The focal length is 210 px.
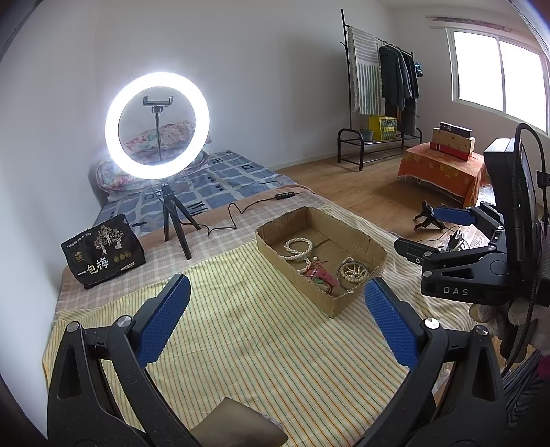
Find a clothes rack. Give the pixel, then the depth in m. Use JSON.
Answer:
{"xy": [382, 86], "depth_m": 1.763}

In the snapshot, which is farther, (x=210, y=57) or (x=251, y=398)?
(x=210, y=57)

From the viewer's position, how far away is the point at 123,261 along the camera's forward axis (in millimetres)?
455

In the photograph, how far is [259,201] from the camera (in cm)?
74.5

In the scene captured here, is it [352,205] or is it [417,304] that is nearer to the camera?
[417,304]

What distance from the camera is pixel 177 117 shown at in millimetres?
1408

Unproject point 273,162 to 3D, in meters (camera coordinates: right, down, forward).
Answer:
(-0.027, -0.533, 2.027)

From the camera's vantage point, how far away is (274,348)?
296 mm

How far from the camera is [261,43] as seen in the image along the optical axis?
4.643 ft

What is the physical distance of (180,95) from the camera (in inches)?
15.56

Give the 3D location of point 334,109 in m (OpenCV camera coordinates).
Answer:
(0.653, -1.198, 2.077)

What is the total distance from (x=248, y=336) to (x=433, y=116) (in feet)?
10.999

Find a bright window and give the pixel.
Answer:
(498, 72)

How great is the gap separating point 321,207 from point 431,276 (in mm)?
547

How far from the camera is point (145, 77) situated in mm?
319

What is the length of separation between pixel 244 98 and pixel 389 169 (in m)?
1.544

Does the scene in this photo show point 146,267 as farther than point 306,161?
No

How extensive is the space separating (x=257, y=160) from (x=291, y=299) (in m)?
1.715

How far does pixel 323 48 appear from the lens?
167.8 cm
